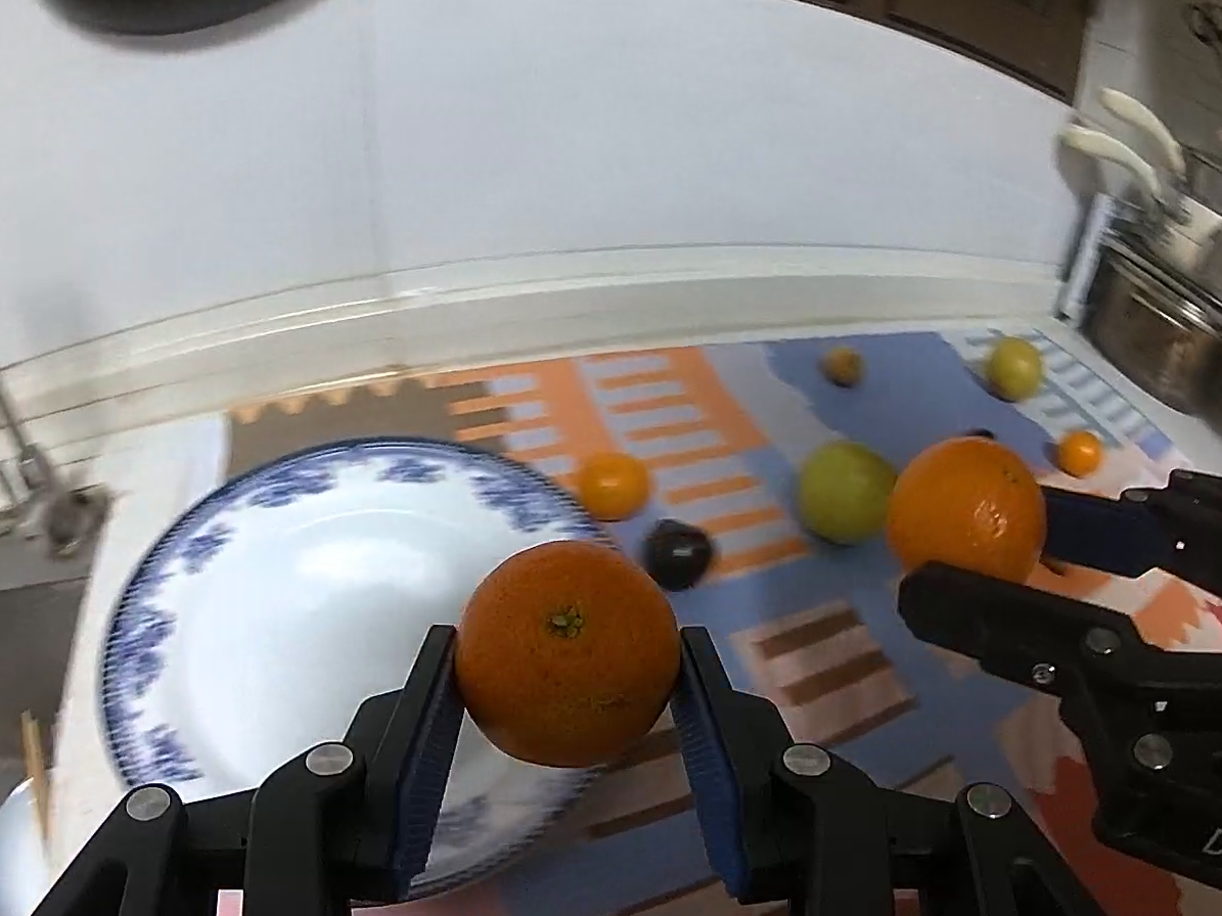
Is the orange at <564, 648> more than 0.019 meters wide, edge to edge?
yes
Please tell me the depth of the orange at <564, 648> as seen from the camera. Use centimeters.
9.8 centimeters
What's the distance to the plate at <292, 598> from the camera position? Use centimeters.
24.3 centimeters
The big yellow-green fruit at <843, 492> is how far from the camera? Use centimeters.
25.8 centimeters
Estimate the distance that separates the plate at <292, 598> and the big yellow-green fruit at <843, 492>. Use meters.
0.241 meters
